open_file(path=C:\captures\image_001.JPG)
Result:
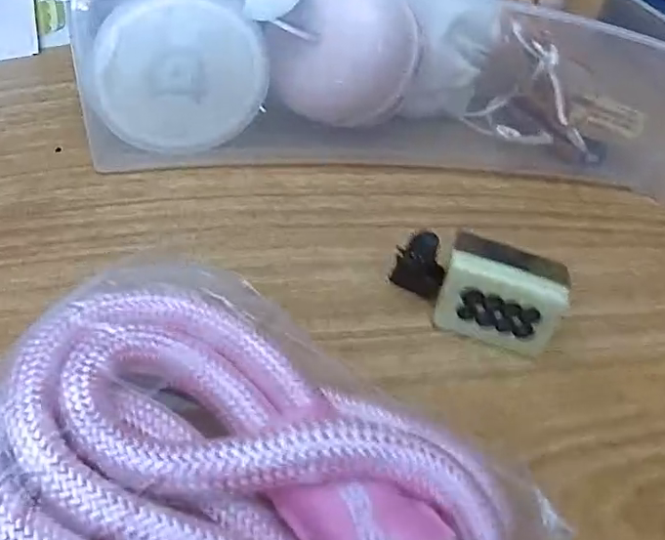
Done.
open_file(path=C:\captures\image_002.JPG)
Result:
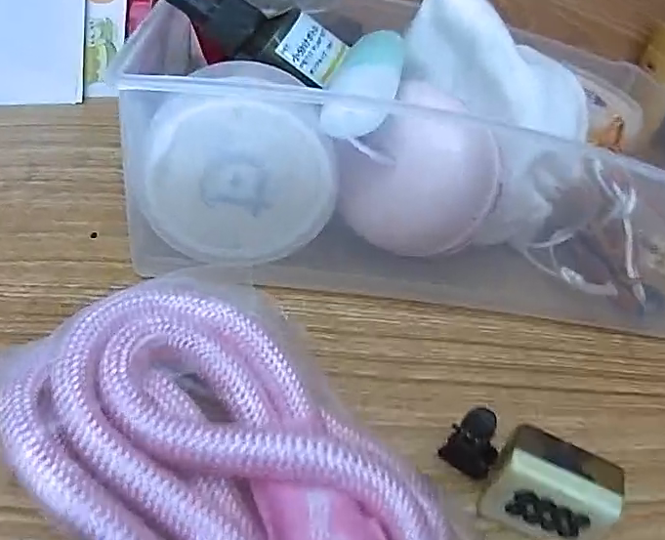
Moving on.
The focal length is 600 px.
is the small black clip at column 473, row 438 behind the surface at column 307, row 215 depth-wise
nope
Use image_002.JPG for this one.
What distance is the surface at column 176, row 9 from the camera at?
Its depth is about 22.6 cm.
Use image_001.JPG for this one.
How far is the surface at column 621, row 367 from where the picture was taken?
Its depth is about 17.1 cm.
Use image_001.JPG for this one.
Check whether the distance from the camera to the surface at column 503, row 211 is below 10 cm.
nope
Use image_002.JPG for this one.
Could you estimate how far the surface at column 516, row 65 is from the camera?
20.6 cm or so.
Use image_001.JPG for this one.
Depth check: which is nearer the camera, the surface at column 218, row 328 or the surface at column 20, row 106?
The closer one is the surface at column 218, row 328.
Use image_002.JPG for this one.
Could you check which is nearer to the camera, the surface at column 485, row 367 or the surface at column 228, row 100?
The surface at column 228, row 100, by the look of it.
